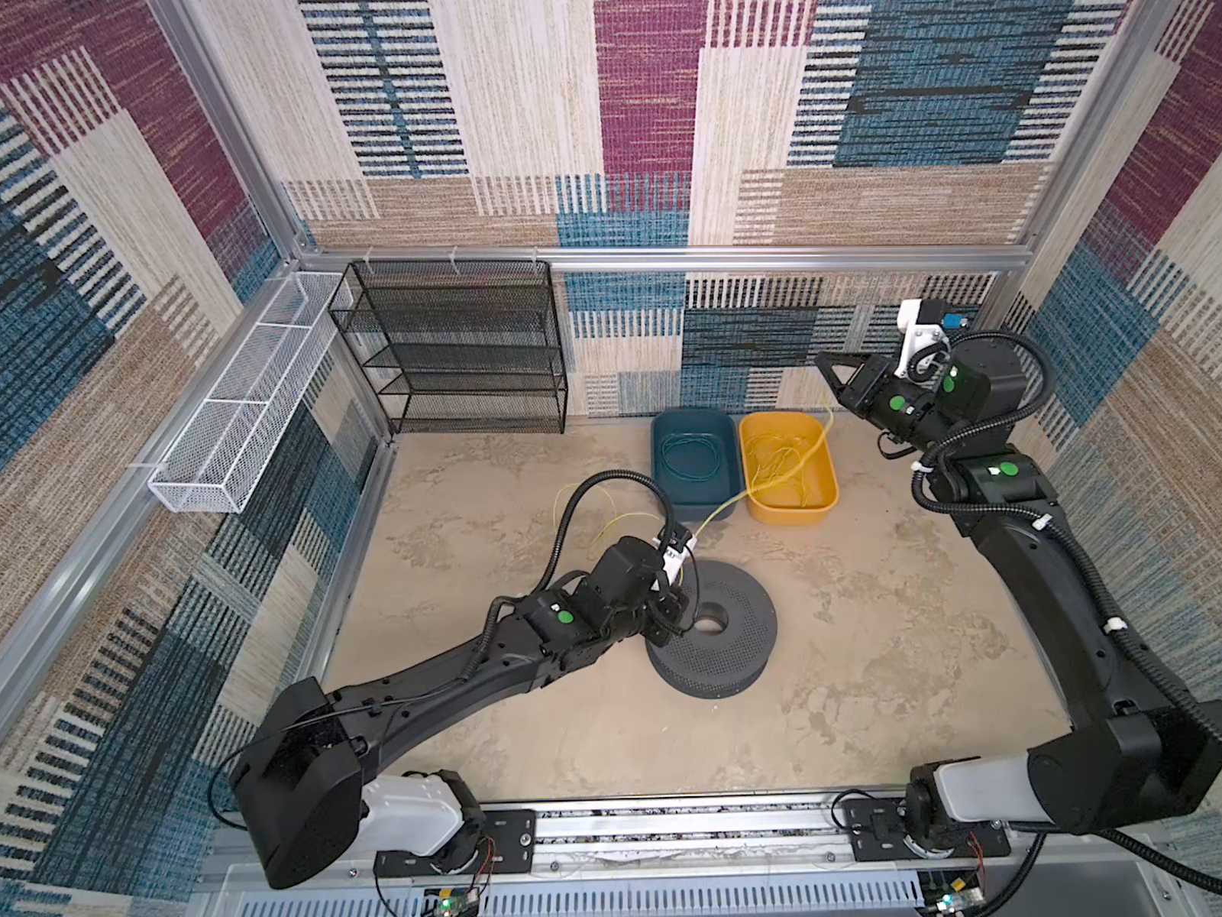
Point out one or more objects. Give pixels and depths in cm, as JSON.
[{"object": "yellow plastic bin", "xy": [788, 461], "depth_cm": 113.1}, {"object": "black wire shelf rack", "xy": [441, 345], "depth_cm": 112.2}]
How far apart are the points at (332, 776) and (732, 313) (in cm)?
94.6
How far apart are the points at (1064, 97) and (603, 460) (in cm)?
91.3
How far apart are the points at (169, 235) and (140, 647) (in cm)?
49.1
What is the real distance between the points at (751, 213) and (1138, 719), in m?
0.823
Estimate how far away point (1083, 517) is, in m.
0.882
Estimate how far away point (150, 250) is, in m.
0.679
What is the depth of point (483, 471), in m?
1.160
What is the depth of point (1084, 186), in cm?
87.7
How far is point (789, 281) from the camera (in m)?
1.048
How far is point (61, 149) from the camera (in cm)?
57.5
